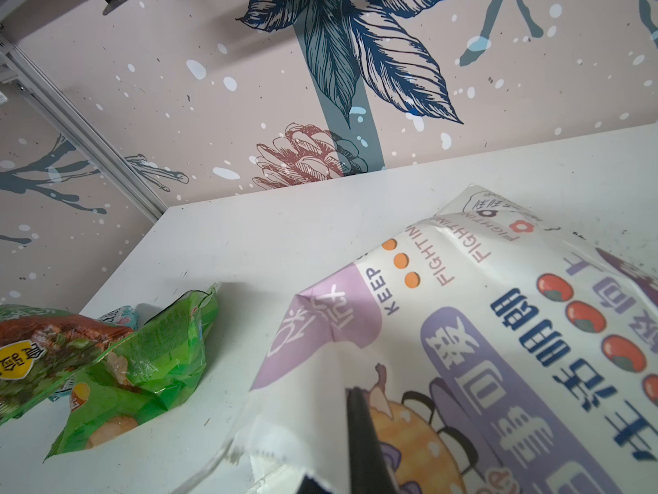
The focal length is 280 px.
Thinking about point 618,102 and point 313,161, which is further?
point 313,161

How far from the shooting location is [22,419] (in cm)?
44.7

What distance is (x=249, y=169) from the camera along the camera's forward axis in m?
0.629

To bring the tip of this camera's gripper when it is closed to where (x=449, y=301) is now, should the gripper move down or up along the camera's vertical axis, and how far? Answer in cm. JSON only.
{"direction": "up", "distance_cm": 2.4}

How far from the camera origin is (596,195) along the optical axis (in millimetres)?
319

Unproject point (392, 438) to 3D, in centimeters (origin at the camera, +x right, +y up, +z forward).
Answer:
(2.4, -6.7, 10.4)

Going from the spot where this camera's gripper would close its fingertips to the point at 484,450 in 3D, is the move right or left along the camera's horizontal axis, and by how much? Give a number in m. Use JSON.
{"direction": "right", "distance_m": 0.055}

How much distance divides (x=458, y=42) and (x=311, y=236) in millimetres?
341

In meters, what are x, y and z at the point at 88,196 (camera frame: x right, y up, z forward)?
(-0.553, 0.109, 0.671)

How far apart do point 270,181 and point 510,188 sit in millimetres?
472

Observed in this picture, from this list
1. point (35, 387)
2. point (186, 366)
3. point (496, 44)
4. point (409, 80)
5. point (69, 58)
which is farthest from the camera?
point (69, 58)

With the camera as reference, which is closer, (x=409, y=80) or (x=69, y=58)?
(x=409, y=80)

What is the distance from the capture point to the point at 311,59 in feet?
1.451

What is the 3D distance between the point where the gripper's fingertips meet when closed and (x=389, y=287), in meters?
0.064

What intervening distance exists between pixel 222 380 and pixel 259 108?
1.416 ft

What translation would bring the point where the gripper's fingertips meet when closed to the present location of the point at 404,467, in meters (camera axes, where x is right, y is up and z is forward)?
(0.021, -0.025, 0.004)

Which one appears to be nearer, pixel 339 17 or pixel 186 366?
pixel 186 366

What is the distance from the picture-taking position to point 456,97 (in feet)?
1.383

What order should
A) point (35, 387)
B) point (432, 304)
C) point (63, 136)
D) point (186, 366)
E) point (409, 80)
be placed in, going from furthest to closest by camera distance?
point (63, 136) > point (409, 80) > point (186, 366) > point (35, 387) > point (432, 304)

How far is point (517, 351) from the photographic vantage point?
0.123 m

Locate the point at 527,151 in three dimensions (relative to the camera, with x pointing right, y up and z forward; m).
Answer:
(0.308, 0.138, 0.409)

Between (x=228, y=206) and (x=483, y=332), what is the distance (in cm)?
61.8

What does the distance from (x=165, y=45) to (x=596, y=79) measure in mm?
669

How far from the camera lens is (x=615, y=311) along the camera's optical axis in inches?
4.72

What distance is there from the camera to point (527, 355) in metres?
0.121

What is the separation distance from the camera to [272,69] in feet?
1.540

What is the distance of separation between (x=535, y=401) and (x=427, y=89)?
434mm
